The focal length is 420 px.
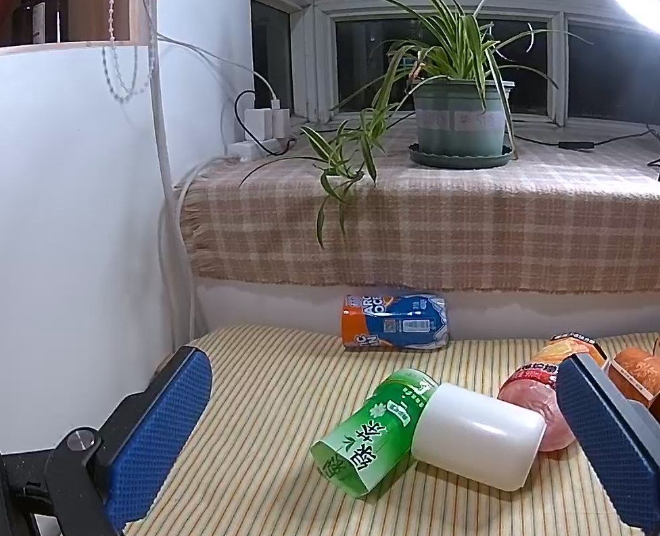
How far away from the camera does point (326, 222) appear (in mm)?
491

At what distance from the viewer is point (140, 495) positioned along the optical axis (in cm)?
7.2

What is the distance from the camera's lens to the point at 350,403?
0.418 metres

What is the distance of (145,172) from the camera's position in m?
0.489

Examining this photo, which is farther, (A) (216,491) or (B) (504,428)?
(A) (216,491)

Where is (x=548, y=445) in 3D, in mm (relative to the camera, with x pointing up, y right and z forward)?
(-159, 183, 301)

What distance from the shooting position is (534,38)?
947 millimetres

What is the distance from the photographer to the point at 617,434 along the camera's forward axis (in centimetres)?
6.7

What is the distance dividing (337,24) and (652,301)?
42.51 inches

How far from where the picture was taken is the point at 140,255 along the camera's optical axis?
0.493 m

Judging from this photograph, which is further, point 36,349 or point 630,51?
point 630,51

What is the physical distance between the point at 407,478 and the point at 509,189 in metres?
0.319

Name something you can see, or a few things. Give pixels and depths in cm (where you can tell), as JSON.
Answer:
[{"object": "white cabinet wall", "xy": [7, 248]}, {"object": "red-orange label cup", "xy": [534, 397], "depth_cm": 30.0}, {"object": "blue-orange cup", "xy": [395, 326], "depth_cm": 46.9}, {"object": "white cup", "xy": [477, 444], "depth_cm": 28.2}, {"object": "green-label cup", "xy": [372, 434], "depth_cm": 30.9}]

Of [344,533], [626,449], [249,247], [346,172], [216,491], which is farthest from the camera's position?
[249,247]

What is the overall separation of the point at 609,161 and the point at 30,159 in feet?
2.471

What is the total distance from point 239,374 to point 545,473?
347 millimetres

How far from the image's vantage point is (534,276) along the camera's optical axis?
0.456 metres

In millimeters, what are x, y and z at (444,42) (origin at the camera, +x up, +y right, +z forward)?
(293, 144, 470)
